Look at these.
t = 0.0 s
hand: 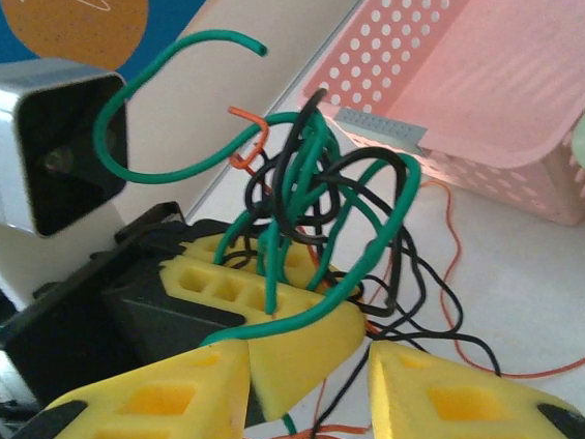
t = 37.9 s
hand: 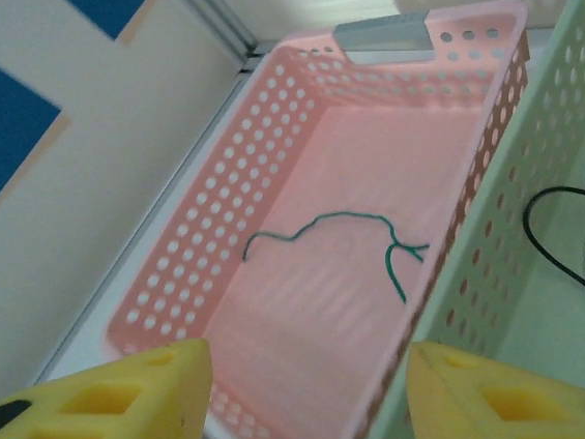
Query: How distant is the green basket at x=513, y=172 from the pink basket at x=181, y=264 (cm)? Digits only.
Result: 25
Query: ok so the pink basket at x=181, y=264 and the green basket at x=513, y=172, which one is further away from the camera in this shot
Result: pink basket
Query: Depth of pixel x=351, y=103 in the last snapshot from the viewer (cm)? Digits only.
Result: 37
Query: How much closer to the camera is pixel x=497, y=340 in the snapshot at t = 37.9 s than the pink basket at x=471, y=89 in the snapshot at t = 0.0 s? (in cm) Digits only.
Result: 10
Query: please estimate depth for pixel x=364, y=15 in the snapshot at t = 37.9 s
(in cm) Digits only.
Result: 42
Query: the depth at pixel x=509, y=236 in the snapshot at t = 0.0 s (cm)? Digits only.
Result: 24
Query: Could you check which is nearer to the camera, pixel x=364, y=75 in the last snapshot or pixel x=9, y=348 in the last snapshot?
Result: pixel x=364, y=75 in the last snapshot
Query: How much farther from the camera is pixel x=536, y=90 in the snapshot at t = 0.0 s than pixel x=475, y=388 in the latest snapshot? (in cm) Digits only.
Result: 20
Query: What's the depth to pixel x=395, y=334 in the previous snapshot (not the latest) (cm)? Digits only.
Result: 26
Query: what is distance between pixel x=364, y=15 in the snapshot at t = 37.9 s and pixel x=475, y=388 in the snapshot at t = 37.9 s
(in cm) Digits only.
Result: 44
